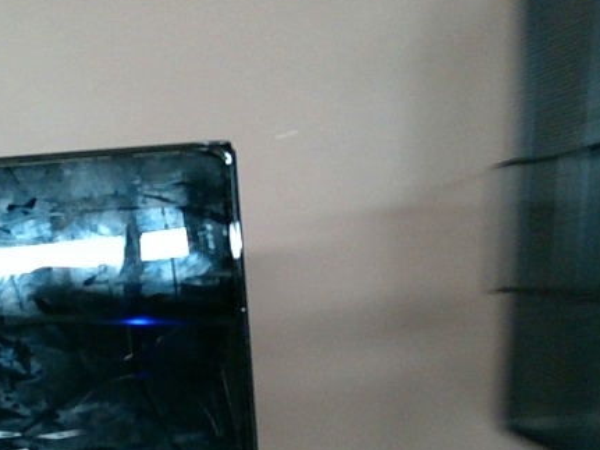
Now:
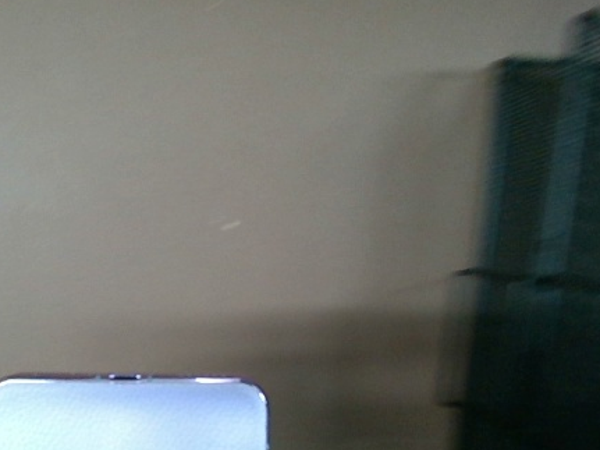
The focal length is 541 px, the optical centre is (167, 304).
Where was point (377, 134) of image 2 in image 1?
[416, 35]
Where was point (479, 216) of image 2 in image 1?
[513, 109]
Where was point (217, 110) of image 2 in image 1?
[265, 20]
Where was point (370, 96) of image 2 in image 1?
out of view
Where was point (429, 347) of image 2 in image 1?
[475, 238]
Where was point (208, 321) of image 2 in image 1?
[269, 227]
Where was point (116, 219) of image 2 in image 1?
[174, 133]
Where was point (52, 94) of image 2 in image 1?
[103, 11]
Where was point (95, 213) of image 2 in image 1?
[154, 129]
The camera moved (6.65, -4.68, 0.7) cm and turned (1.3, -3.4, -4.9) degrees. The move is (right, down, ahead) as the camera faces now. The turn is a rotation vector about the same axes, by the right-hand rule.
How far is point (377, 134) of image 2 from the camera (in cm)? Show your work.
In image 1: (416, 35)
Lens distortion: small
With the camera's turn undone = (416, 35) rotated by (-1.3, 3.4, 4.9) degrees = (475, 66)
Disparity in x = 475 - 377 = 98 px
Pixels from centre = 475 - 167 = 308 px
Depth = (focal length · move right - pixels from centre · move ahead) / disparity = (541 · 6.65 - 308 · 0.7) / 98 = (3597.65 - 215.6) / 98 = 3382.05 / 98 = 34.5 cm
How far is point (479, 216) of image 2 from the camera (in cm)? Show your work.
In image 1: (513, 109)
Lens distortion: small
With the camera's turn undone = (513, 109) rotated by (-1.3, 3.4, 4.9) degrees = (573, 147)
Disparity in x = 573 - 479 = 94 px
Pixels from centre = 573 - 167 = 406 px
Depth = (focal length · move right - pixels from centre · move ahead) / disparity = (541 · 6.65 - 406 · 0.7) / 94 = (3597.65 - 284.2) / 94 = 3313.45 / 94 = 35.2 cm
